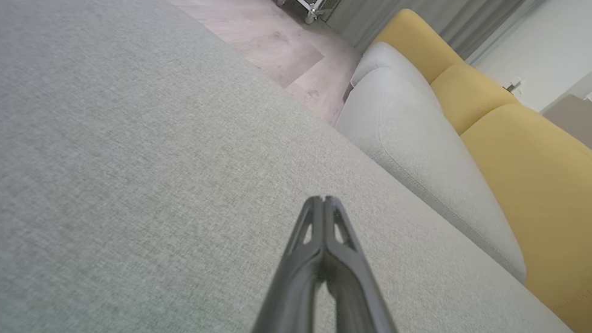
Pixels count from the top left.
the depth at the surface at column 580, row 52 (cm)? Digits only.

159.7

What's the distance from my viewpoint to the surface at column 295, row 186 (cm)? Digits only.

24.3

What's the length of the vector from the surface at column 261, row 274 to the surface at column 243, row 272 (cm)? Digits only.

1.1

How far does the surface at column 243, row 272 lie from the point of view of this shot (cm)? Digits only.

16.4

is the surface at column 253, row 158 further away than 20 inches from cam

No

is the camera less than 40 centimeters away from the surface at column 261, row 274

Yes

